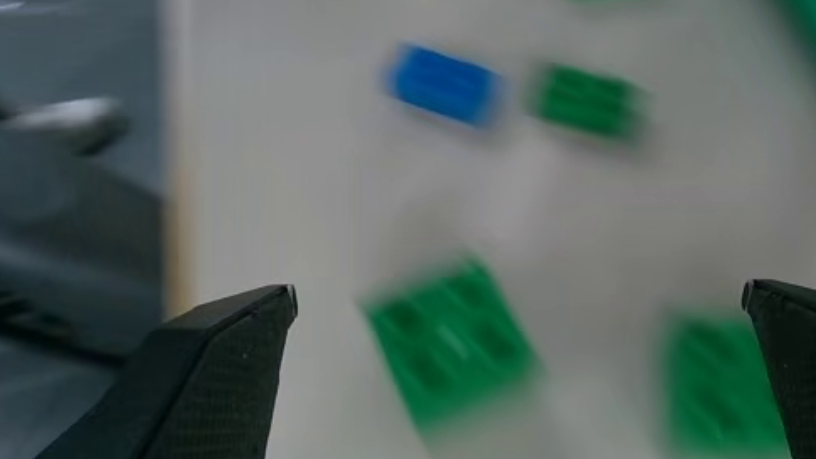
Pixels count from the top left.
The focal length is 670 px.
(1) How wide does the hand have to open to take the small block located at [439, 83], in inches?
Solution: 0.8
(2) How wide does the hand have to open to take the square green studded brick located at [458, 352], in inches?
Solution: 1.2
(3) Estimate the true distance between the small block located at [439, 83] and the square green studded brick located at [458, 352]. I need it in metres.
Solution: 0.093
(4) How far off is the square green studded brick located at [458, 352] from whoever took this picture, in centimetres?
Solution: 15.6
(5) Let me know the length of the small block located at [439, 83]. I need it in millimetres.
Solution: 33
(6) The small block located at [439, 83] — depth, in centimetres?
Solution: 20.9
